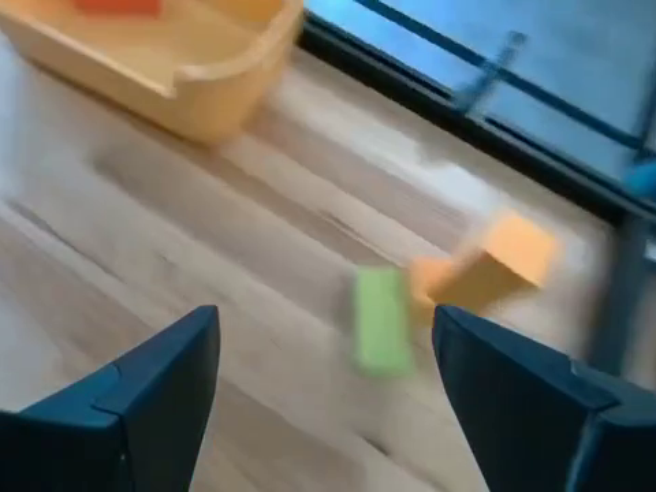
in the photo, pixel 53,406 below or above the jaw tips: below
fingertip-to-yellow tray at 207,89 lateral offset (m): left by 0.06
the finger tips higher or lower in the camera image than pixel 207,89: lower
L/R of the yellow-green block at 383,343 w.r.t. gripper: right
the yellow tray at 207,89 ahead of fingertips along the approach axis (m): 0.16
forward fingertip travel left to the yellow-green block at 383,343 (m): 0.13
